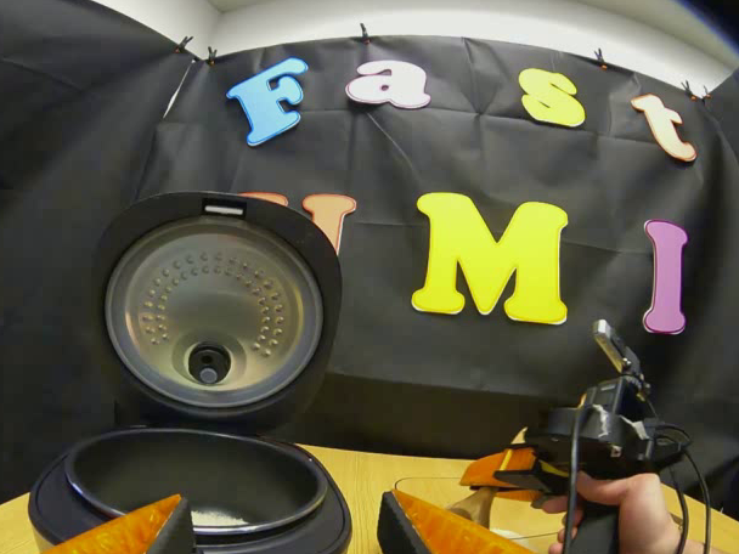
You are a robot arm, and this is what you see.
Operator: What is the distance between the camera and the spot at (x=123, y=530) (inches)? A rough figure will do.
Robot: 3 in.
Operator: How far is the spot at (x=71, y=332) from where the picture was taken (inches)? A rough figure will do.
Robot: 27 in.
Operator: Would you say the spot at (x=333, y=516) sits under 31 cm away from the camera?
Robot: Yes.
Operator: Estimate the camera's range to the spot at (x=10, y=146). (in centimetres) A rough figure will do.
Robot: 53 cm.
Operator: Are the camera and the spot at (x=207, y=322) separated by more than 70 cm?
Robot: No.
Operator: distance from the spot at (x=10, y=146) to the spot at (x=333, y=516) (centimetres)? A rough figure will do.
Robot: 98 cm.
